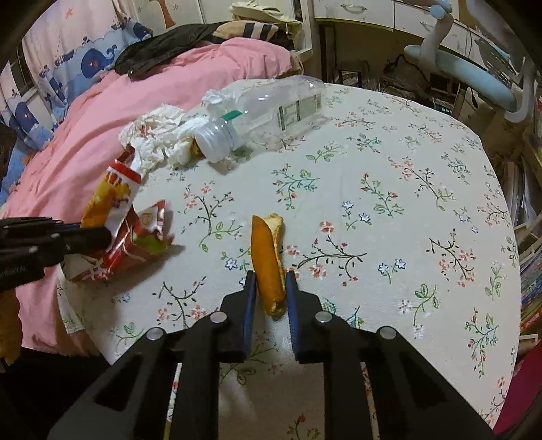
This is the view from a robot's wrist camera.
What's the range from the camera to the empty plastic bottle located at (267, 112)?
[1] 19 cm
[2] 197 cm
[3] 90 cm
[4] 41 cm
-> [1] 19 cm
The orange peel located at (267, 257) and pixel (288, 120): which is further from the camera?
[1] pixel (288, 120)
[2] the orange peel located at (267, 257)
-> [1] pixel (288, 120)
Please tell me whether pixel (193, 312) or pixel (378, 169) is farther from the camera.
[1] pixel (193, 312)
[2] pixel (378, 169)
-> [2] pixel (378, 169)
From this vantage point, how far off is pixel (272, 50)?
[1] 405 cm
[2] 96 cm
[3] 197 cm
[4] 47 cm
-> [4] 47 cm
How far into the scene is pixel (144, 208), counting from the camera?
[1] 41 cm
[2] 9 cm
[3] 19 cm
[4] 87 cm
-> [3] 19 cm
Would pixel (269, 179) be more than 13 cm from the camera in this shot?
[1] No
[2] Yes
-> [2] Yes
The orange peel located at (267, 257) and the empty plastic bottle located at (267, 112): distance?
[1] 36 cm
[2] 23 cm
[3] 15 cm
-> [3] 15 cm
